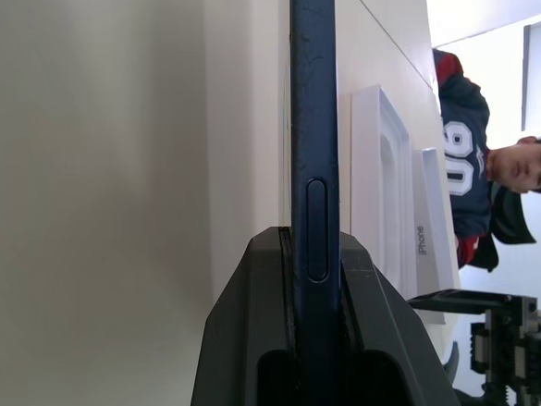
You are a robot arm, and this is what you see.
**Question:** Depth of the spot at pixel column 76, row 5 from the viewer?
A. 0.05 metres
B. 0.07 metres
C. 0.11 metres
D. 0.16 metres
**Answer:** C

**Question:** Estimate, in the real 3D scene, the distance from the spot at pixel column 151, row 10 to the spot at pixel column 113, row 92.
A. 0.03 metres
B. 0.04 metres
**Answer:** B

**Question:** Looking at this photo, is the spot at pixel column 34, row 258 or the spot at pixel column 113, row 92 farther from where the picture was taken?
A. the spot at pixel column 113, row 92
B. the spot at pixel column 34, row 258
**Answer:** A

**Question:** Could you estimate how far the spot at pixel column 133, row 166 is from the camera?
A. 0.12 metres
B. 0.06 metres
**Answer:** A

